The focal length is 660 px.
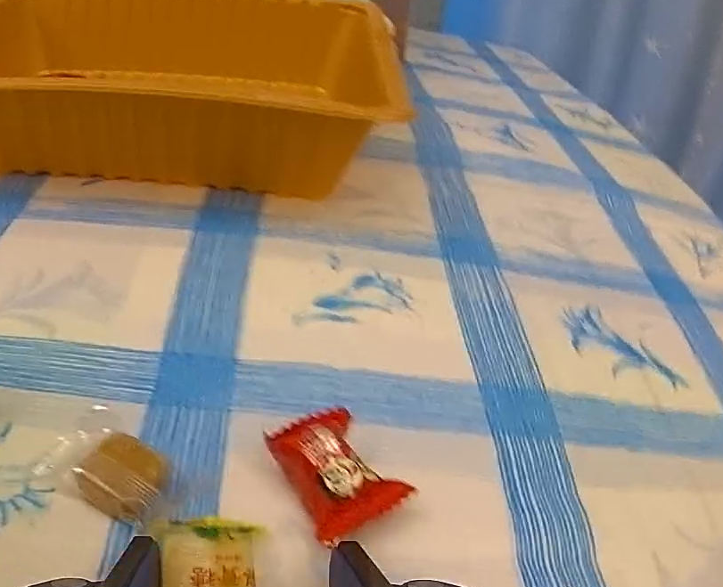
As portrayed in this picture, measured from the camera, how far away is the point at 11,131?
0.976 feet

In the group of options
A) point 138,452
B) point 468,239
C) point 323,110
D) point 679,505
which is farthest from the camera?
point 468,239

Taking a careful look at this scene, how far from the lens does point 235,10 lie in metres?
0.44

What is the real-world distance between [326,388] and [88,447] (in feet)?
0.27

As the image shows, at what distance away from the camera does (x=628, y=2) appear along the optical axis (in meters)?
0.73

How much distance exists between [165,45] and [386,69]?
0.642 ft

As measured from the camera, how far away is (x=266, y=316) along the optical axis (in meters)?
0.26

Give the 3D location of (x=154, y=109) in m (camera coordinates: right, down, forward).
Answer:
(-0.092, -0.088, 0.292)

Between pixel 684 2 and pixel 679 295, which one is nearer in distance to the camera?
pixel 679 295

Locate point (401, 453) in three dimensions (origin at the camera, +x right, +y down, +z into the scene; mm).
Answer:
(13, 51, 209)

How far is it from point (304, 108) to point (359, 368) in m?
0.12

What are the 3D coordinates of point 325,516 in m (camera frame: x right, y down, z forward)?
(-0.009, 0.059, 0.171)

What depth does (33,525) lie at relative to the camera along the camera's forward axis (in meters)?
0.16

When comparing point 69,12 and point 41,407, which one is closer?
point 41,407

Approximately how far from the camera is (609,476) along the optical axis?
21.8 centimetres

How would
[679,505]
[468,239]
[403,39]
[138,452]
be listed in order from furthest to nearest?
[403,39], [468,239], [679,505], [138,452]

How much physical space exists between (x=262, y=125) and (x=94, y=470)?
0.19 meters

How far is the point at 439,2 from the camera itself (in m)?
0.79

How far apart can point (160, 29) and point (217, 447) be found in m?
0.35

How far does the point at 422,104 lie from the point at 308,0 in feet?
0.39

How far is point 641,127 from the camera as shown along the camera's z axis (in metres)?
0.81

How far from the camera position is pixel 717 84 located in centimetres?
73.2

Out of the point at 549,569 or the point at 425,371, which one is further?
the point at 425,371
